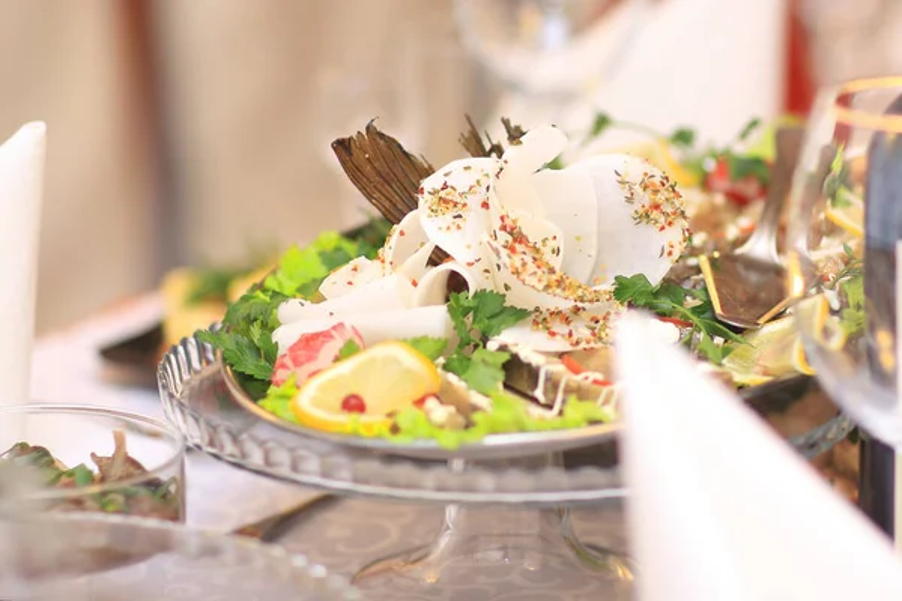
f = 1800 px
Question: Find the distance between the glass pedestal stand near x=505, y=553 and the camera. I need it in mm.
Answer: 853 mm

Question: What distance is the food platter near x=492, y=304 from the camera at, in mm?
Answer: 799 mm

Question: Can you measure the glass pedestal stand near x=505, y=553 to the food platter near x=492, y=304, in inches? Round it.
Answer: 5 in

